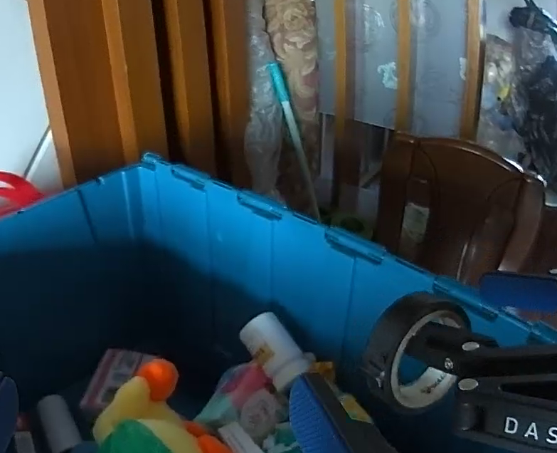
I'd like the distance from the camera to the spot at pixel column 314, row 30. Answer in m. Estimated at 1.165m.
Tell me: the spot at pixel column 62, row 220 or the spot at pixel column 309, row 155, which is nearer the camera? The spot at pixel column 62, row 220 is closer.
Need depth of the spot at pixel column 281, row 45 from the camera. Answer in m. The depth is 1.133m.
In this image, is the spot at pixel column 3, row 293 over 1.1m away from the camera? Nope
